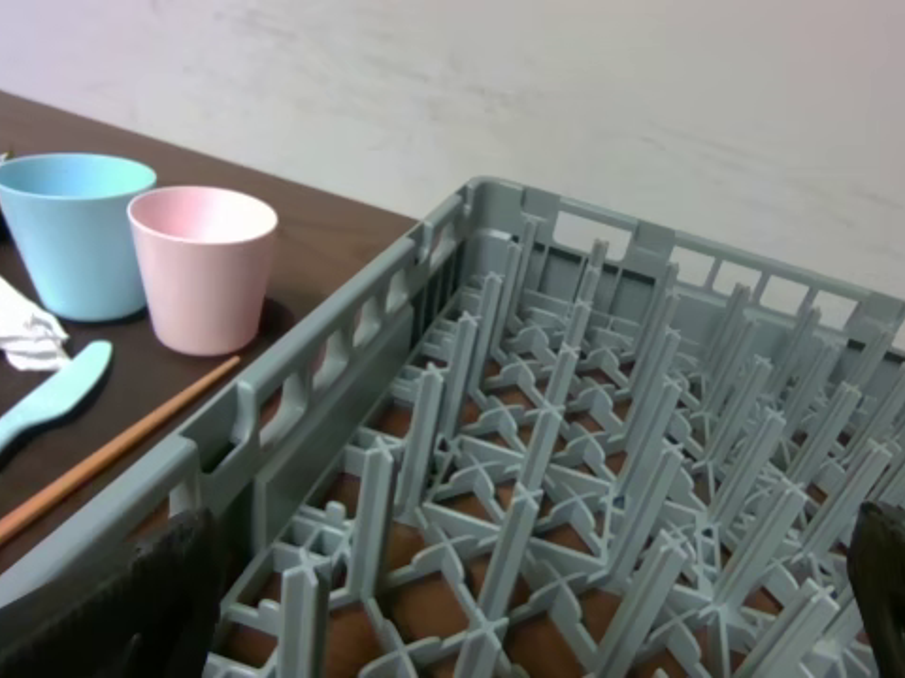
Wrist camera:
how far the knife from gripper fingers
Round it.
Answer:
About 32 centimetres
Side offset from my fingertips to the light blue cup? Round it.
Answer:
25 centimetres left
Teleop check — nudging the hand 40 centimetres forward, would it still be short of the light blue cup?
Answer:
No
